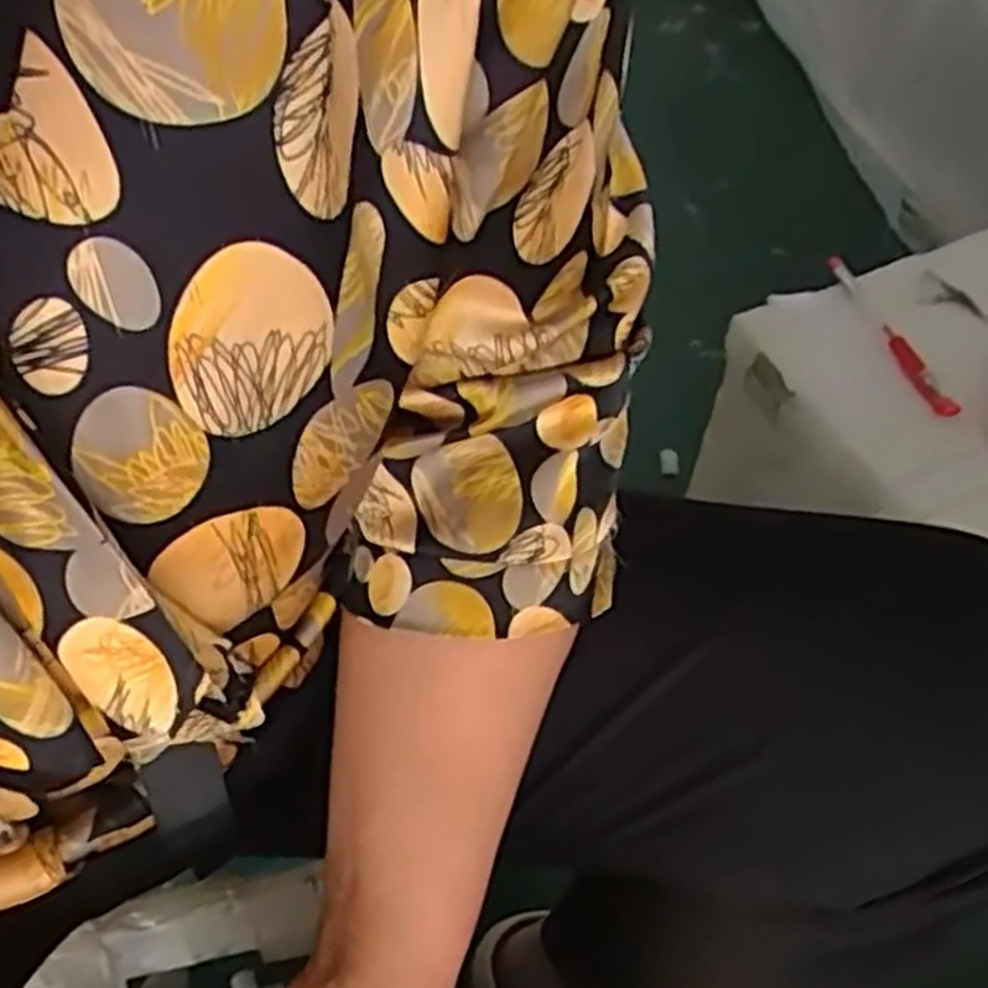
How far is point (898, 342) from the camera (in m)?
0.601
